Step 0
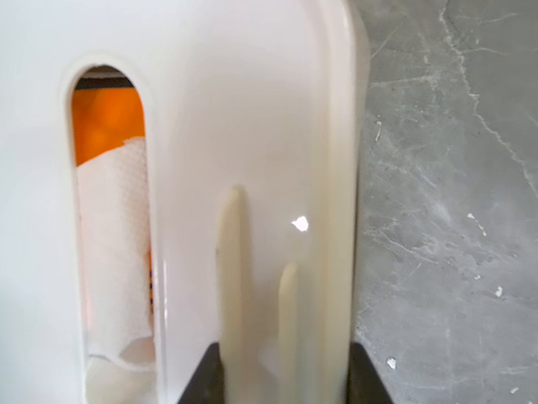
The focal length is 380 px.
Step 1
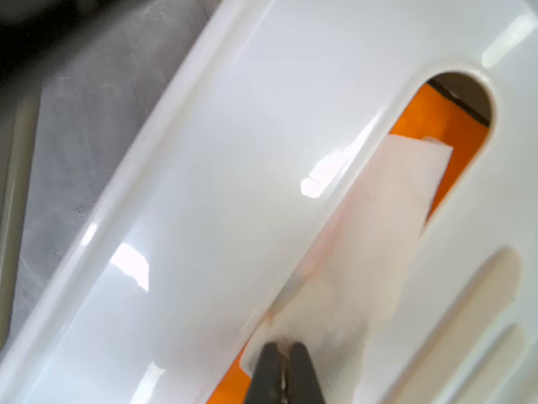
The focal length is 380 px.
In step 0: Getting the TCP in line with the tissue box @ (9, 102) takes 7.5 cm to the left and 5.2 cm up.
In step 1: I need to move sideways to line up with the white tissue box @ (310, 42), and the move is 0.8 cm to the right.
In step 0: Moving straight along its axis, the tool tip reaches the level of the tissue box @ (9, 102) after 3.5 cm.
